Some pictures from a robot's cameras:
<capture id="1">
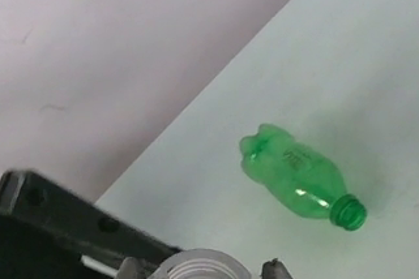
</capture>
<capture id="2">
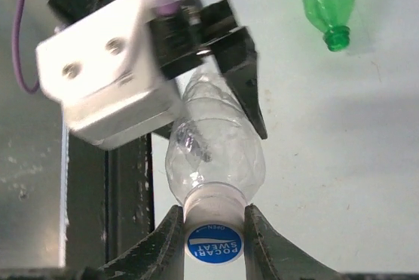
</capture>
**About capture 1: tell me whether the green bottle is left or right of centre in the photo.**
right

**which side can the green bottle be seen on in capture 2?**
right

